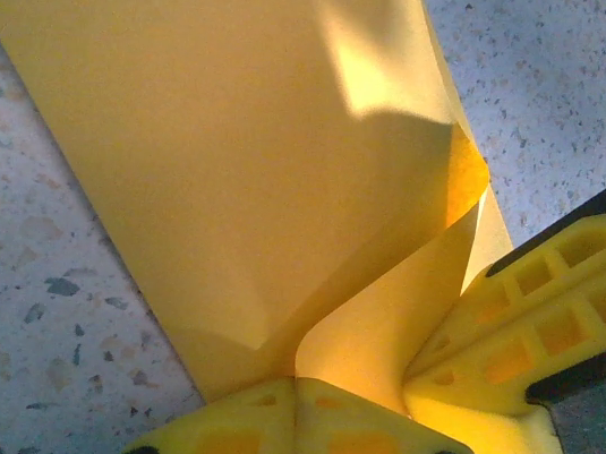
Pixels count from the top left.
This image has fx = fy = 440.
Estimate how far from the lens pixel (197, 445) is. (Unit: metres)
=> 0.066 m
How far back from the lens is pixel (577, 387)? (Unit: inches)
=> 2.8 in
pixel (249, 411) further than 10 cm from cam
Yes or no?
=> no
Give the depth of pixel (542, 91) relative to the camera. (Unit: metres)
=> 0.140 m
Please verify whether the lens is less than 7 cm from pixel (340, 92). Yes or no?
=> no
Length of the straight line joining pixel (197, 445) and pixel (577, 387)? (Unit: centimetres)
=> 6.1 cm
